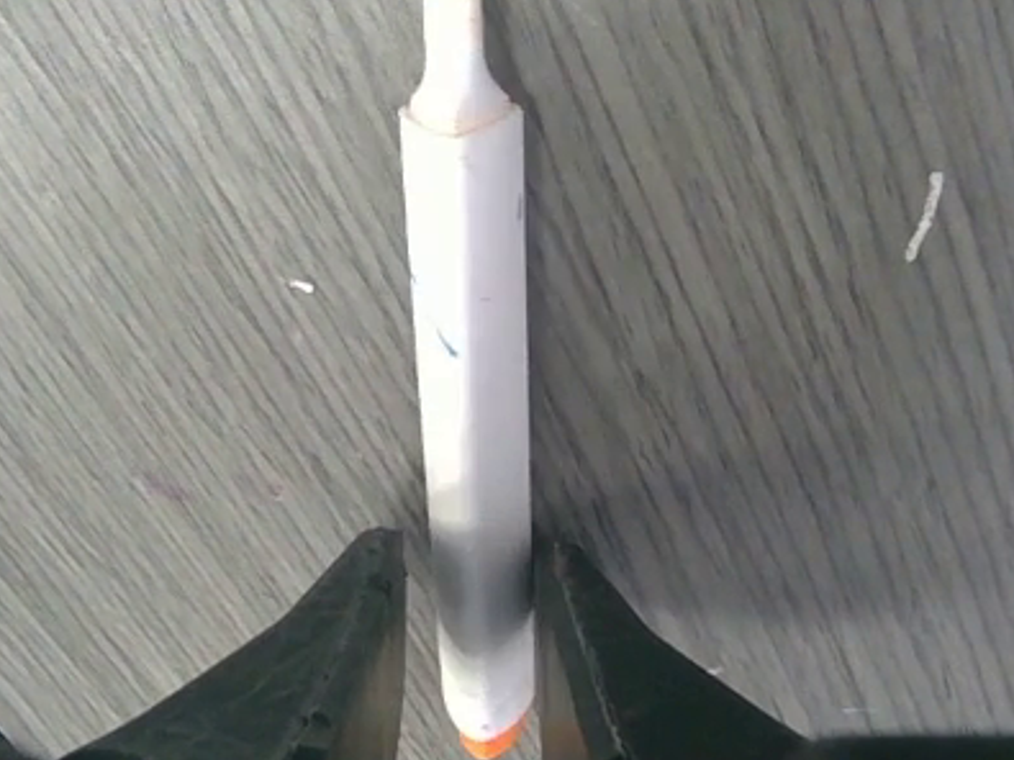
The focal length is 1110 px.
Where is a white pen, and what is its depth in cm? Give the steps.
Position in the image: (465, 265)
Edge pixels: (413, 328), (526, 326)
Size in pixels = √((526 - 413)² + (328 - 326)²) = 113 px
True size ≈ 1.3 cm
Distance from the camera = focal length × true size / size in pixels = 1110 × 1.3 / 113 = 12.8 cm
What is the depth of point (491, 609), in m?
0.144
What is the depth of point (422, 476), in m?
0.147
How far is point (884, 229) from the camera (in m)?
0.114
